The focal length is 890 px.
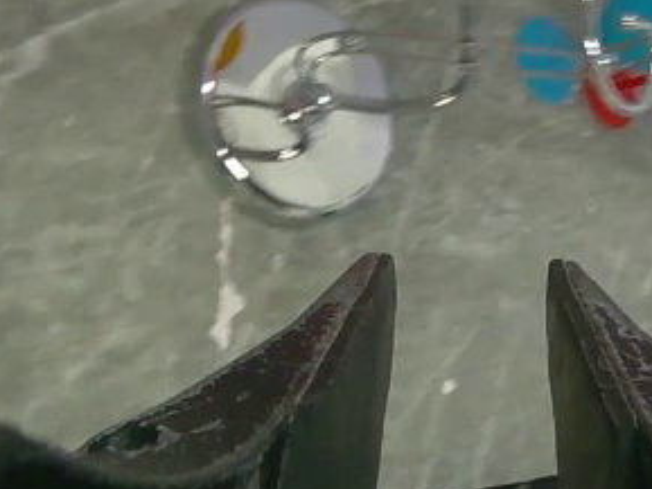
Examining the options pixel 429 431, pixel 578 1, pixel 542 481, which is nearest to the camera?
pixel 429 431

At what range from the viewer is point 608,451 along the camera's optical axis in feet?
0.296

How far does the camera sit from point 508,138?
0.678 m

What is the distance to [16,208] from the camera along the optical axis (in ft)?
1.561

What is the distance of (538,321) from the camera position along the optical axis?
676 millimetres

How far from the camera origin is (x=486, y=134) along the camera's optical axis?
664 mm

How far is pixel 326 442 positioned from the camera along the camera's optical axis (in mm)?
95

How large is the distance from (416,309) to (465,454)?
0.358ft

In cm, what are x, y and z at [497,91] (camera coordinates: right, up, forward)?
(13.5, 12.0, 67.7)

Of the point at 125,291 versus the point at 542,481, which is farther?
the point at 542,481

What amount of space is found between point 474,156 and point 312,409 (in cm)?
58.4

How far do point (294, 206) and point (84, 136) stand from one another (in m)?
0.125

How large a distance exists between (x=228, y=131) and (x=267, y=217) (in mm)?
60

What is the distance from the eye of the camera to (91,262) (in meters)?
0.495

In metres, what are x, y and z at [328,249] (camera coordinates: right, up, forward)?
(0.003, -0.002, 0.577)

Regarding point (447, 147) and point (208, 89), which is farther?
point (447, 147)

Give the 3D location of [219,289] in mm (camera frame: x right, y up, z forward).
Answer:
(-59, -25, 533)

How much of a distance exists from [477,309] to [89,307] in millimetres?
277

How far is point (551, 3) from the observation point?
726 millimetres

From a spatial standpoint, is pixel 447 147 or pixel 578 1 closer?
pixel 447 147

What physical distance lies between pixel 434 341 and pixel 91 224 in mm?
246

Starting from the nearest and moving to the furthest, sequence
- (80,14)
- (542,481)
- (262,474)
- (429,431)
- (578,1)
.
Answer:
(262,474) → (80,14) → (429,431) → (542,481) → (578,1)

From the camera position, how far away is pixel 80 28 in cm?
50.1
